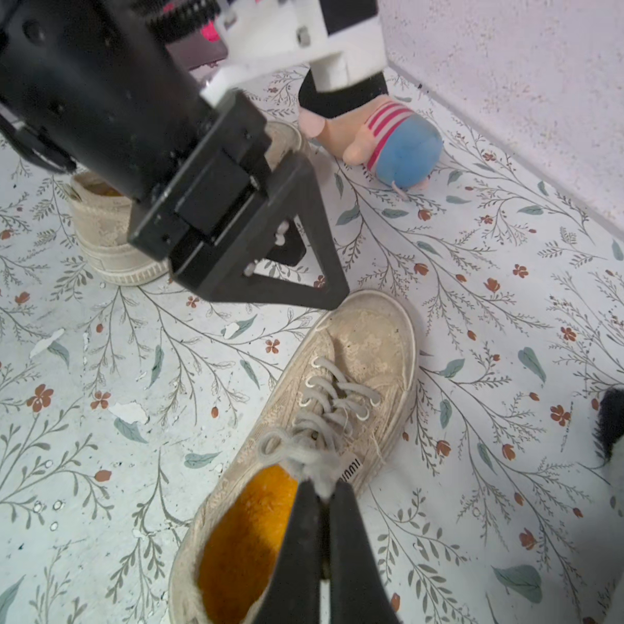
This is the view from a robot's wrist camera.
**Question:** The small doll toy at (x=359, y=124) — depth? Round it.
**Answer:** The small doll toy at (x=359, y=124) sits about 0.37 m away.

